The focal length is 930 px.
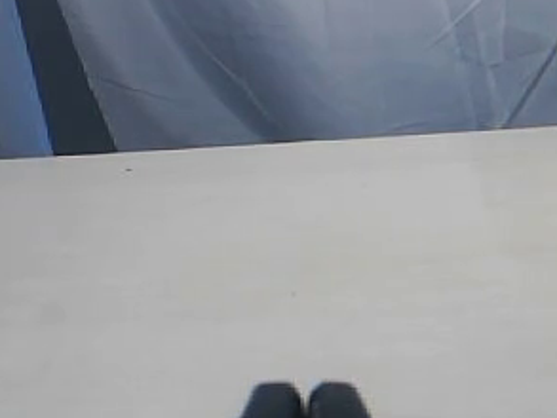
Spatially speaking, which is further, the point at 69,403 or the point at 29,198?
the point at 29,198

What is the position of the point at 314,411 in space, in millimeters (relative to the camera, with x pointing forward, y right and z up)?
(107, 4, -23)

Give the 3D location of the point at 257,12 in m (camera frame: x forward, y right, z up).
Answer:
(0.886, -0.020, 0.187)

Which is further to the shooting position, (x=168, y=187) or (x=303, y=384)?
(x=168, y=187)

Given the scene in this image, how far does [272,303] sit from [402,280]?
7.6 cm

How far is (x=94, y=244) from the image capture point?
61.6 centimetres

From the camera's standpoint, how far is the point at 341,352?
0.48 m

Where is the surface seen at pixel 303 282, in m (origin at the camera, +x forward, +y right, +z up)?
(0.547, 0.015, -0.043)

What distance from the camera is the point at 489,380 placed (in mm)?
450

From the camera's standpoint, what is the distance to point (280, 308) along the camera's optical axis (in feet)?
1.72

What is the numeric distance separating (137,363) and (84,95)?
60.8 centimetres

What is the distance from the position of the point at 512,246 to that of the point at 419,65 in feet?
1.14

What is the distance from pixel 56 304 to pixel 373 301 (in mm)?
187

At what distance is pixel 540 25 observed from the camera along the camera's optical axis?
825 mm

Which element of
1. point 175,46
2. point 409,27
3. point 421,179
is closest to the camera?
point 421,179

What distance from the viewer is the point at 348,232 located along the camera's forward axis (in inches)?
23.36

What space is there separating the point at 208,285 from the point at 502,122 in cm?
43.7

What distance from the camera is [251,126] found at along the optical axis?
3.192 feet

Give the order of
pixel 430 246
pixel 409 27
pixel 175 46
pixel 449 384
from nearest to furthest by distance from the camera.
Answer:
1. pixel 449 384
2. pixel 430 246
3. pixel 409 27
4. pixel 175 46

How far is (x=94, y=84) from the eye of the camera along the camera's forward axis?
1.01m

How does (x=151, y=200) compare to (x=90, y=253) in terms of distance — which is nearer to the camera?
(x=90, y=253)

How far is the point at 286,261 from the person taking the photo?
1.871ft

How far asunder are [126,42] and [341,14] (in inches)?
9.34
